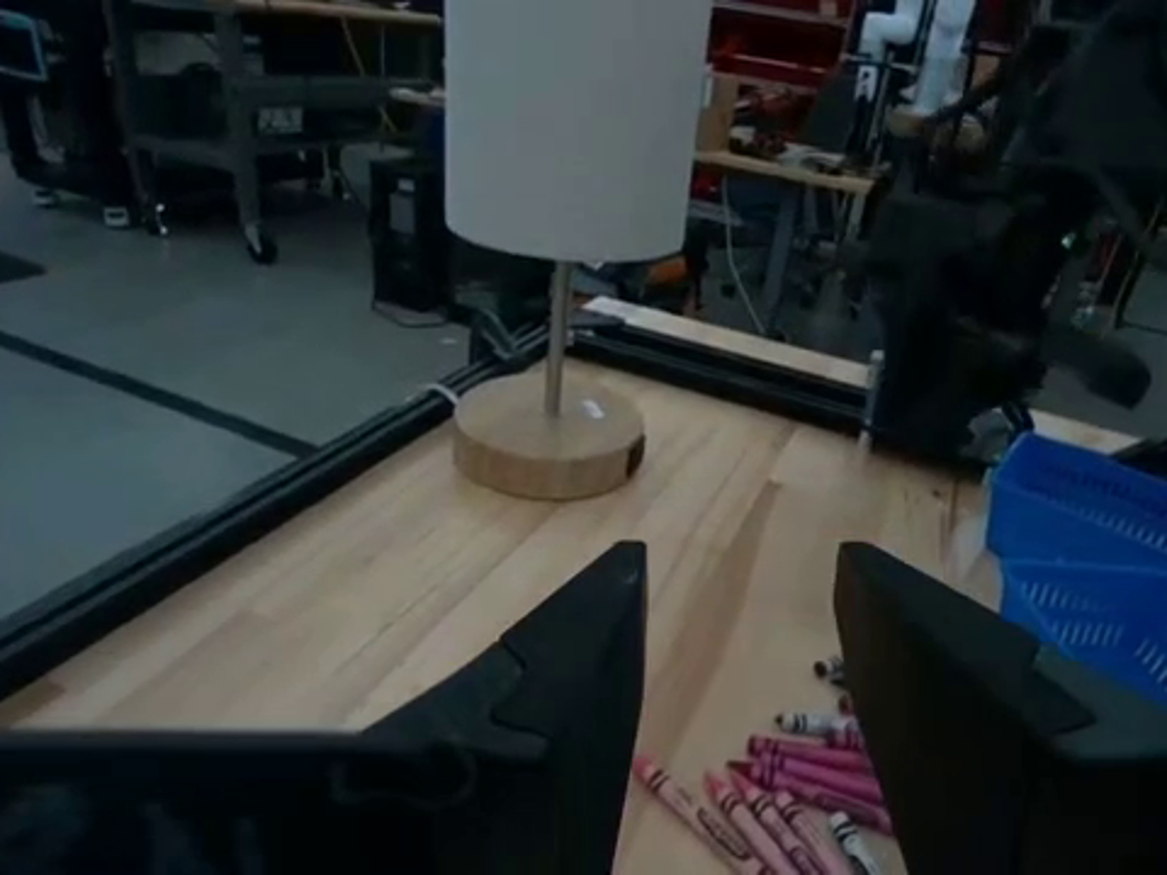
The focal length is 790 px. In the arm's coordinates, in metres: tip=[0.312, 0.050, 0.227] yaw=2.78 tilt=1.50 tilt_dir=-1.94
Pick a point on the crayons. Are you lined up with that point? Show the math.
Crayons: at (784, 803)
Where the gripper would land, going straight down: below the picture
Error right in the picture ≈ 0.072 m
Error up in the picture ≈ 0.163 m
Picture right, in the arm's axes = (cos(yaw), sin(yaw)) = (cos(2.78), sin(2.78)) = (-0.935, 0.354)
Picture up, in the arm's axes = (-sin(yaw), cos(yaw)) = (-0.354, -0.935)
Move = error right · picture right + error up · picture up = 0.072 · (-0.935, 0.354) + 0.163 · (-0.354, -0.935) = (-0.125, -0.127) m
New position = tip + move = (0.312, 0.050) + (-0.125, -0.127) = (0.187, -0.077) m
Distance to move = √((-0.125)² + (-0.127)²) = 0.178 m
Lined up (within 0.02 m)? 0.178 ≥ 0.02, so no
